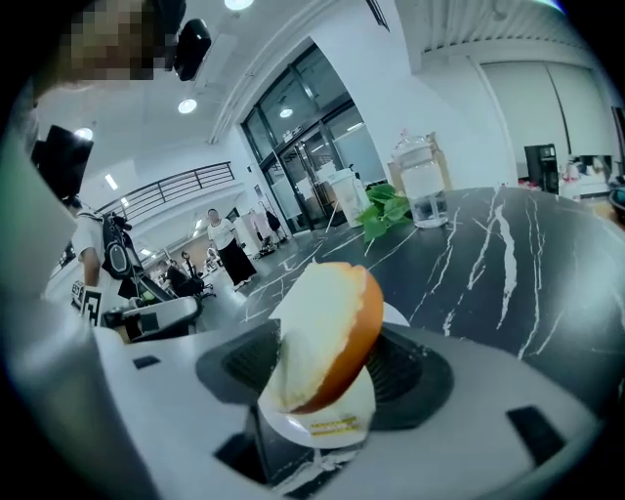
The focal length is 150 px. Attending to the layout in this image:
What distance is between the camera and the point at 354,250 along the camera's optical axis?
0.33 metres

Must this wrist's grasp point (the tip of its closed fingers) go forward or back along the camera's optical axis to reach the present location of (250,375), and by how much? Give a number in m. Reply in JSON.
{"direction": "back", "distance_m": 0.048}

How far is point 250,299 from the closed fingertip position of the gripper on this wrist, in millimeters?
269

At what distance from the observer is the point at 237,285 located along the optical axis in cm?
289.0

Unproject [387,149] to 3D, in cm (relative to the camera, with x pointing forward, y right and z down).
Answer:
(226.1, 128.0, -182.0)

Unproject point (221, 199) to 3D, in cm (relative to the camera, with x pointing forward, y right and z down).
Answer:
(424.9, -316.9, -163.5)

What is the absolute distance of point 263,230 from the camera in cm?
441.0

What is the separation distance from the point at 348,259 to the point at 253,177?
192.62 inches

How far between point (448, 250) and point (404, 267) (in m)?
0.07

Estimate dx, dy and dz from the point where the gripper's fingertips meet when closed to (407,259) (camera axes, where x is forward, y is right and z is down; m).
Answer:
(0.101, 0.147, -0.037)

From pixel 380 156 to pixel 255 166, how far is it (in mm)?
3612

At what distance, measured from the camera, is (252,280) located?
2.89 meters

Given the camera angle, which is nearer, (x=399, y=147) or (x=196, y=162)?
(x=399, y=147)

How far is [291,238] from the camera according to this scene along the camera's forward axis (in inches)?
184.09

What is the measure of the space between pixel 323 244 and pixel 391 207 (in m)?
0.23

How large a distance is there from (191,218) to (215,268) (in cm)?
187.8

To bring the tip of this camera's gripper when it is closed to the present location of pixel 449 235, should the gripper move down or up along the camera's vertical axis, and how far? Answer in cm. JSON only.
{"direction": "up", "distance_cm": 7.6}

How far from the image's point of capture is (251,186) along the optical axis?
14.284 feet

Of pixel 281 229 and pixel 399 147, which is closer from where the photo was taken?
pixel 399 147

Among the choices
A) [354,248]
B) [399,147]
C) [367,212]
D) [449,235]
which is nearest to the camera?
[449,235]

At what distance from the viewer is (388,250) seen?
0.26 metres

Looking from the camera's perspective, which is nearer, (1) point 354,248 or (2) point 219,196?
(1) point 354,248

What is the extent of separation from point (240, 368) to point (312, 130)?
4.12 meters

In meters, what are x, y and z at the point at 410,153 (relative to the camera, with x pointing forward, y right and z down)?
(0.215, 0.170, -0.174)

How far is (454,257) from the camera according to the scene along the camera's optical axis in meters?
0.16

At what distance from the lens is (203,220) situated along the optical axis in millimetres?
4534

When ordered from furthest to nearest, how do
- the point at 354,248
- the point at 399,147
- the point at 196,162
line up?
the point at 196,162 → the point at 354,248 → the point at 399,147
